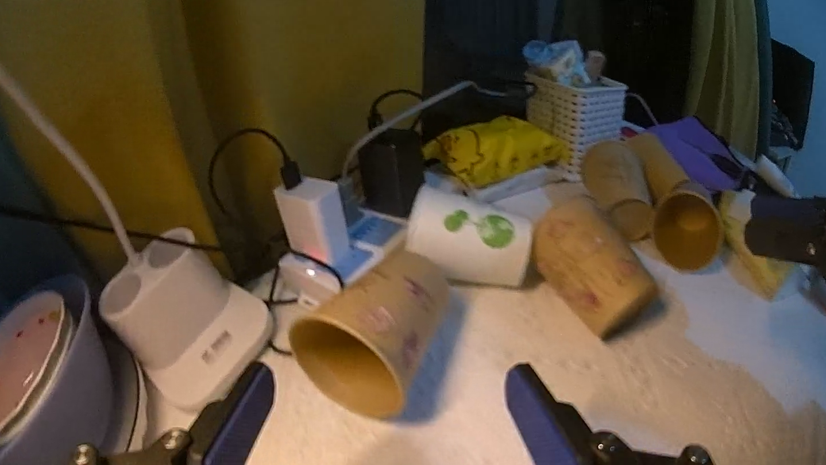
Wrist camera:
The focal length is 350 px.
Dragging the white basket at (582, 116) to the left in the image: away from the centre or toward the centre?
Toward the centre.
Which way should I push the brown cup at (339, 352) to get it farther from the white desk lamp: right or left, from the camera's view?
Right.
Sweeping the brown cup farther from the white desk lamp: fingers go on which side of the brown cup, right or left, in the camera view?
Left.
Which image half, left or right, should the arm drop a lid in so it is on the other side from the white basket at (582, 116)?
Left.
